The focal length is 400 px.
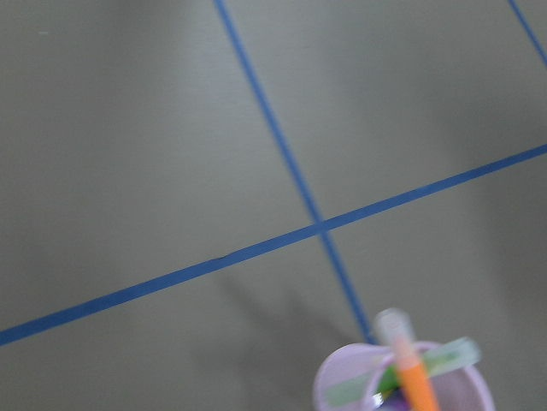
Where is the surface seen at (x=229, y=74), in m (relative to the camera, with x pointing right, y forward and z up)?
(-0.044, 0.393, 0.131)

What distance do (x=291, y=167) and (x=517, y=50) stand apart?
0.36 m

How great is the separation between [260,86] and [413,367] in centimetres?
28.9

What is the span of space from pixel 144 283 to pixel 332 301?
0.16 meters

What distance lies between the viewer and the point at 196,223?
344 mm

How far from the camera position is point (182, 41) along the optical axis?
391mm

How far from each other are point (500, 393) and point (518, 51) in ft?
1.34

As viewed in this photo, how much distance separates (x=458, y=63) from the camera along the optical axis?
47.3 centimetres

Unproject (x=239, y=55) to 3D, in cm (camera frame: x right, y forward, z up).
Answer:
(-3.4, 40.3, 15.4)

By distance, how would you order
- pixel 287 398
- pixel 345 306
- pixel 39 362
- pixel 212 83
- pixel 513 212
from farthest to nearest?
pixel 513 212
pixel 212 83
pixel 345 306
pixel 287 398
pixel 39 362

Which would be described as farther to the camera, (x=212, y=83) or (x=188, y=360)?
(x=212, y=83)

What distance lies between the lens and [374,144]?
1.353 feet

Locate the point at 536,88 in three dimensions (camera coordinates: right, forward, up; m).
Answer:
(0.329, 0.494, 0.148)

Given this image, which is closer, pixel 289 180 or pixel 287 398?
pixel 287 398

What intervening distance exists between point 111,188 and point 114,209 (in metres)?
0.02

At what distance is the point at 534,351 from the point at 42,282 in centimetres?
45.1

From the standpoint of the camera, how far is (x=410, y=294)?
375 mm

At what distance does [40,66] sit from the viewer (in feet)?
1.15

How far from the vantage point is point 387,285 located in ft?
1.22

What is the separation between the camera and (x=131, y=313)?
0.31 m

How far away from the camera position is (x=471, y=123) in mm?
452

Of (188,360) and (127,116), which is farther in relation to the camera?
(127,116)

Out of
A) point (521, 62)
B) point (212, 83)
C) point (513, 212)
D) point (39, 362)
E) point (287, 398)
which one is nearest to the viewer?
point (39, 362)
